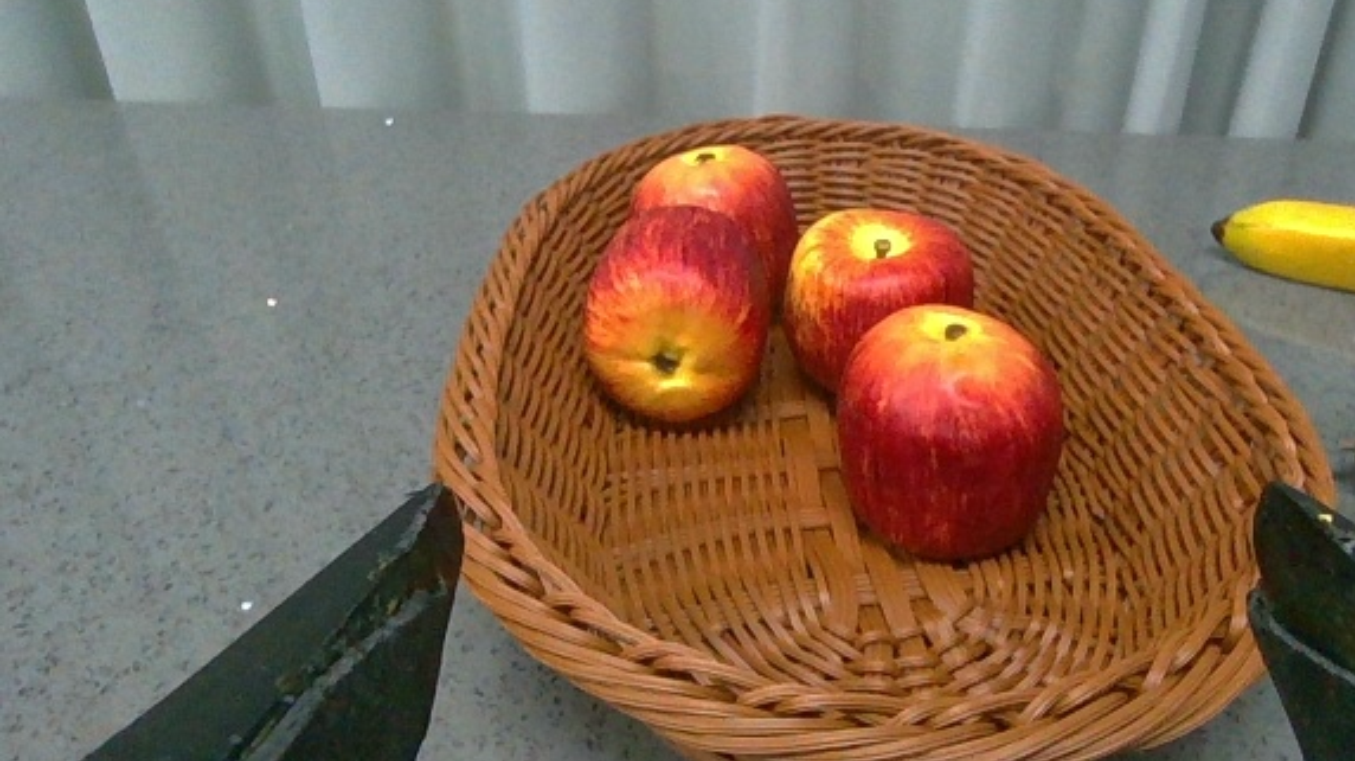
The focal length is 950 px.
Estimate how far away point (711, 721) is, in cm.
17.2
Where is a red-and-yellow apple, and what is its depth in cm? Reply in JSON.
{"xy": [951, 399], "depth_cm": 25.9}
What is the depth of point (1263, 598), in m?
0.095
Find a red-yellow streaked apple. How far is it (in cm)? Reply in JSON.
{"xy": [865, 264], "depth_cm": 33.0}
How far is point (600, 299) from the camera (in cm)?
31.7
